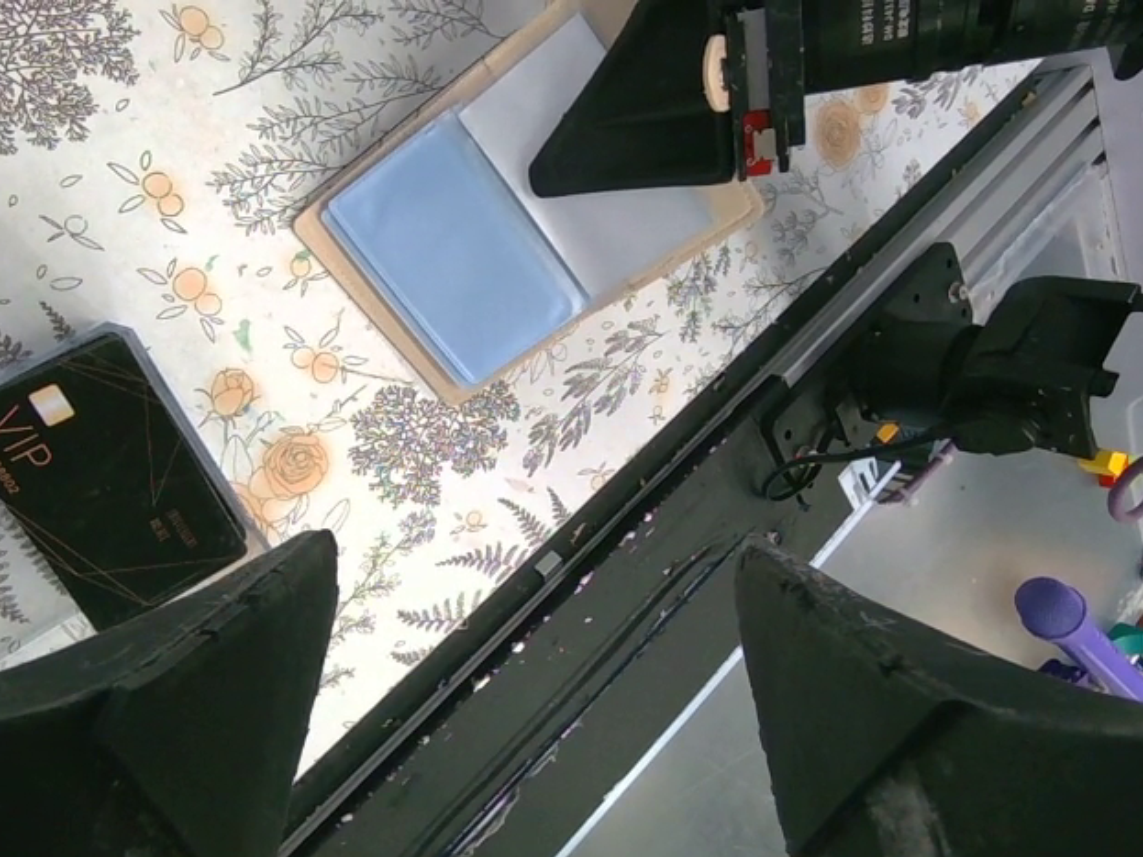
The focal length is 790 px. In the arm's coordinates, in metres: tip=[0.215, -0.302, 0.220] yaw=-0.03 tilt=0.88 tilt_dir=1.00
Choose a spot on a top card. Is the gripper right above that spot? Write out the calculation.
Top card: pixel (98, 474)
Going straight down, the gripper lands at: (266, 429)
Gap right in the picture ≈ -0.065 m
Gap up in the picture ≈ -0.006 m
Picture right, in the arm's axes = (cos(yaw), sin(yaw)) = (cos(-0.03), sin(-0.03)) = (1.000, -0.030)
Picture up, in the arm's axes = (-sin(yaw), cos(yaw)) = (0.030, 1.000)
Move = gap right × picture right + gap up × picture up = -0.065 × (1.000, -0.030) + (-0.006) × (0.030, 1.000) = (-0.065, -0.004) m
Goal = tip + move = (0.215, -0.302) + (-0.065, -0.004) = (0.150, -0.306) m
Length of the move = √((-0.065)² + (-0.004)²) = 0.065 m
Lined up (within 0.02 m)? 0.065 ≥ 0.02, so no
